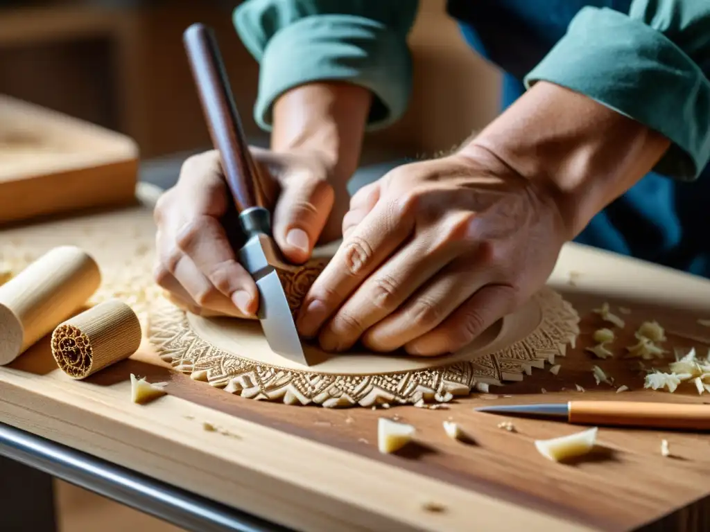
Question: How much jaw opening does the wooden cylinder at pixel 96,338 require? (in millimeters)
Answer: 29 millimeters

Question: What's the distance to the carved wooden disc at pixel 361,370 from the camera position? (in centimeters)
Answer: 69.0 centimeters

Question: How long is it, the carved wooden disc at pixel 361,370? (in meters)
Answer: 0.197 meters

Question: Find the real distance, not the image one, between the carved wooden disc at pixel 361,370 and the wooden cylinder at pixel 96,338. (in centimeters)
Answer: 12.9 centimeters

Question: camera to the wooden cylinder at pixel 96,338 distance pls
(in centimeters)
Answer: 68.1 centimeters

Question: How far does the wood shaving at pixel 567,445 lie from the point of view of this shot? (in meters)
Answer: 0.616 meters

